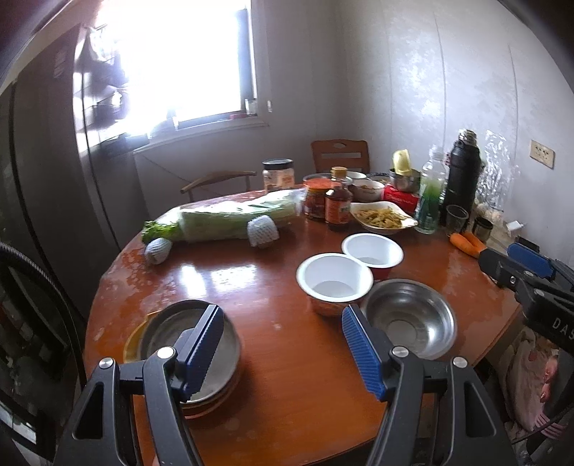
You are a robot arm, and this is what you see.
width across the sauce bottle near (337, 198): 63 mm.
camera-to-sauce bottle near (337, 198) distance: 485 mm.
